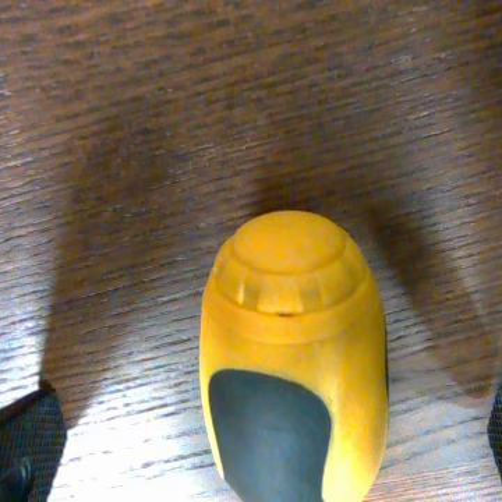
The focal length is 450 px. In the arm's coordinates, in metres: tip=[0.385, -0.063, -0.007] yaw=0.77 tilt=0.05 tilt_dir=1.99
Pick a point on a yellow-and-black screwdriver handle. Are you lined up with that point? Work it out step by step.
Yellow-and-black screwdriver handle: at (293, 368)
Where the gripper would land: (275, 401)
Error right in the picture ≈ 0.002 m
Error up in the picture ≈ 0.032 m
Picture right, in the arm's axes = (cos(yaw), sin(yaw)) = (cos(0.77), sin(0.77)) = (0.718, 0.696)
Picture up, in the arm's axes = (-sin(yaw), cos(yaw)) = (-0.696, 0.718)
Move = error right × picture right + error up × picture up = 0.002 × (0.718, 0.696) + 0.032 × (-0.696, 0.718) = (-0.021, 0.024) m
Target = tip + move = (0.385, -0.063) + (-0.021, 0.024) = (0.364, -0.039) m
Length of the move = √((-0.021)² + 0.024²) = 0.032 m
Lined up (within 0.02 m)? 0.032 ≥ 0.02, so no
